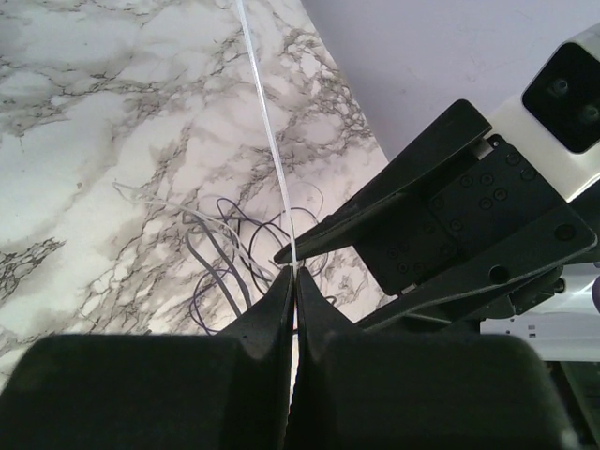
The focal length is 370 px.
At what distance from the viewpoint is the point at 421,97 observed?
2.355ft

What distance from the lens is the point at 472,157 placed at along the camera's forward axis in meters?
0.19

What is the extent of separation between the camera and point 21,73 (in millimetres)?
331

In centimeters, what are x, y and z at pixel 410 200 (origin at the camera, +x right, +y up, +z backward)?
(6.1, 1.4, -20.2)

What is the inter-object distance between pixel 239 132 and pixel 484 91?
0.46m

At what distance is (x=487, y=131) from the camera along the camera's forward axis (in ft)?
0.59

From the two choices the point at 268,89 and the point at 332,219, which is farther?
the point at 268,89

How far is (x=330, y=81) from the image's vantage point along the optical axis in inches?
26.10

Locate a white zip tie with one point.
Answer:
[269, 132]

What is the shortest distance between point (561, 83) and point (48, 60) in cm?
41.5

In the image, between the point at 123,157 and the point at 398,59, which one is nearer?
the point at 123,157

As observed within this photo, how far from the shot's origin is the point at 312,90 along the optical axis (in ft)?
2.03

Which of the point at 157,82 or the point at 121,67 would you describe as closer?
the point at 121,67

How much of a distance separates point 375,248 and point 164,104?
32.4 cm

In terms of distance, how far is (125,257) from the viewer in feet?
1.16

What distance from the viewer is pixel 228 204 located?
451 mm

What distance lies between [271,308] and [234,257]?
0.35 m

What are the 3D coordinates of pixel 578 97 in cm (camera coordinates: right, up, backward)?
(12.7, 5.8, -16.5)
